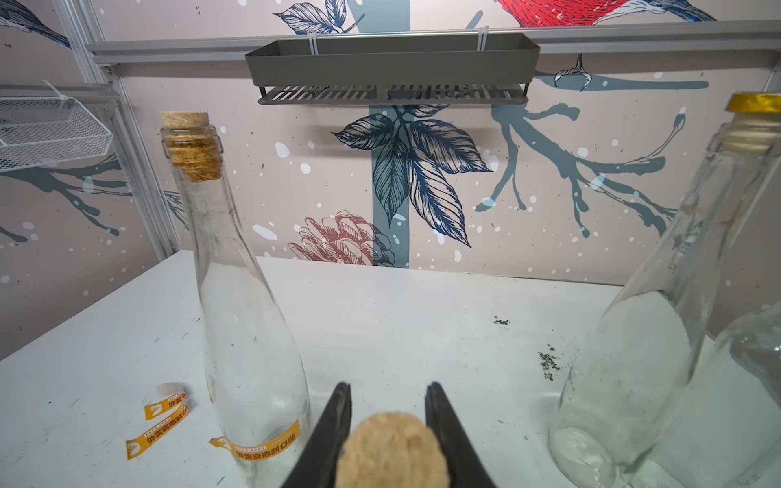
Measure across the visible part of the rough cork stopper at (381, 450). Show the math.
True span ≈ 2.4 cm
Edges: (342, 450), (440, 450)
Apparent span = 440 - 342 = 98 px
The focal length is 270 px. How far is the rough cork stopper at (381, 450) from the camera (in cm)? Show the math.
Depth = focal length · true span / apparent span = 270 · 2.4 / 98 = 6.6 cm
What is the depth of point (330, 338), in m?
0.452
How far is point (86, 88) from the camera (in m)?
0.518
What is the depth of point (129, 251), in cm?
65.0
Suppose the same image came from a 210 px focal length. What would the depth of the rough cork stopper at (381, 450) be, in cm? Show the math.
Depth = focal length · true span / apparent span = 210 · 2.4 / 98 = 5.1 cm
